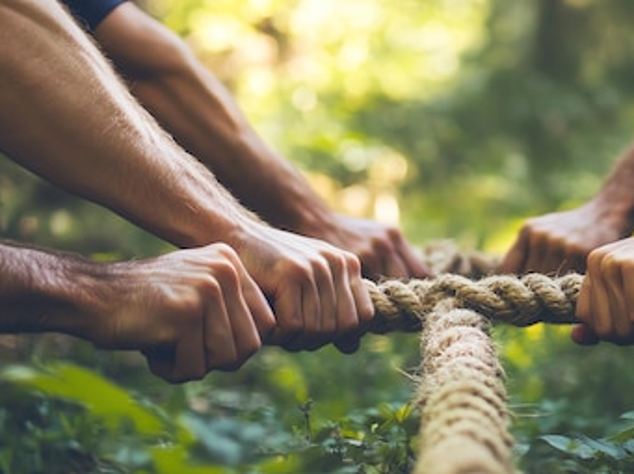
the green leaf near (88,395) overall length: 3.5 inches
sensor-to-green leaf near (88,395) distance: 33.1 inches
